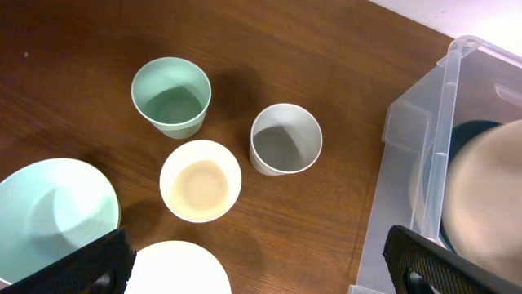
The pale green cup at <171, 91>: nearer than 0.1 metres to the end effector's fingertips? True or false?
False.
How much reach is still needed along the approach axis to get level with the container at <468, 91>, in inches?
The gripper's remaining advance to be level with the container at <468, 91> is 10.9 inches.
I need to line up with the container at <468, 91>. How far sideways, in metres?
I need to move sideways to line up with the container at <468, 91>, and the move is 0.276 metres to the right.
